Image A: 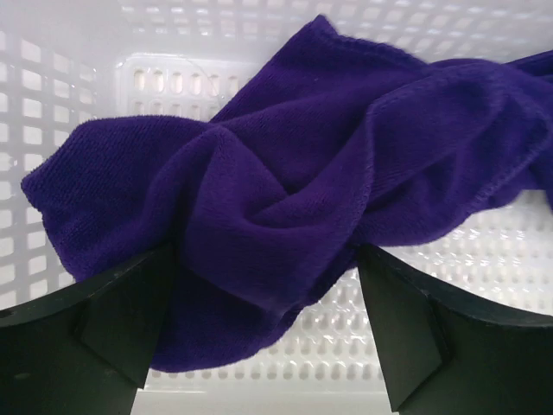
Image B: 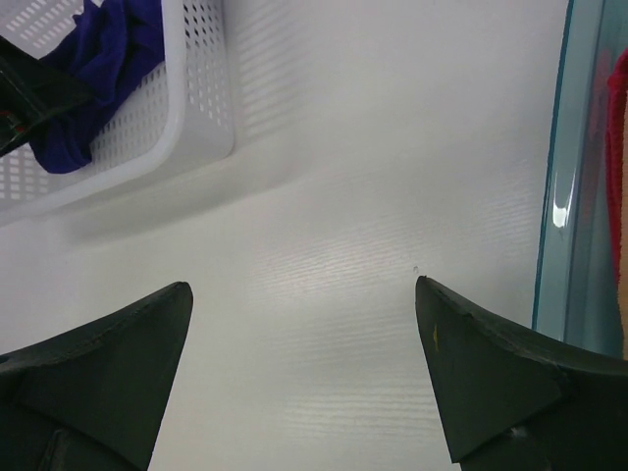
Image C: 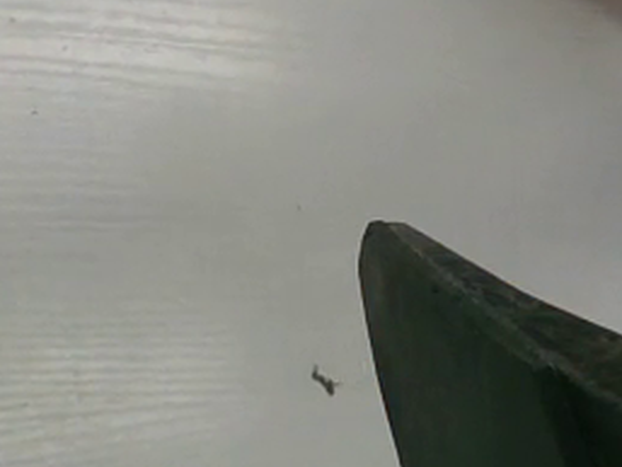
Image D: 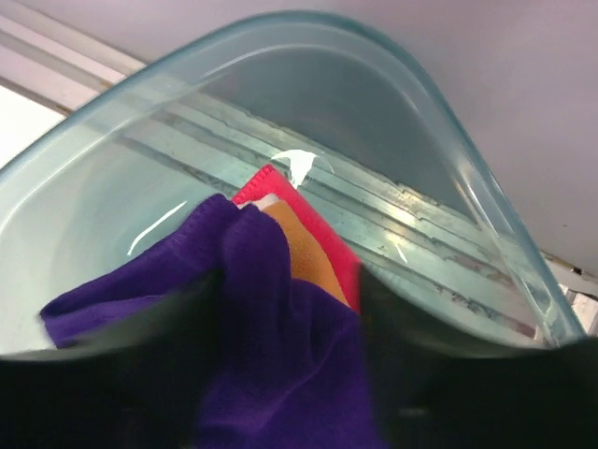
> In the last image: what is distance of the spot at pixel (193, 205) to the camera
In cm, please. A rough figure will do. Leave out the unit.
25
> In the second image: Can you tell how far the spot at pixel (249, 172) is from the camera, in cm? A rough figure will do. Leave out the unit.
34
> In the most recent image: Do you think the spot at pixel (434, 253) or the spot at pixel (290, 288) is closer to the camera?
spot at pixel (290, 288)
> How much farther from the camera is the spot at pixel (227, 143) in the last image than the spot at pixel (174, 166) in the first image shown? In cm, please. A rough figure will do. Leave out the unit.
14
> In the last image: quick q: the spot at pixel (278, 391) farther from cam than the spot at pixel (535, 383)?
yes
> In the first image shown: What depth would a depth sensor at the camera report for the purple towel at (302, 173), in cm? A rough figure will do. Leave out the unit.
14
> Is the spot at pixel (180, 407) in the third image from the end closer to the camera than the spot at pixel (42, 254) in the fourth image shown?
no
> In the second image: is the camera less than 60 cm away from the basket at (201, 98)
yes
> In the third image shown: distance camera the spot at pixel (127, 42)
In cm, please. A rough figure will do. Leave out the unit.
26
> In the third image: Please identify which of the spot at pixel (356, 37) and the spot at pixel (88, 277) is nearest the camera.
spot at pixel (88, 277)
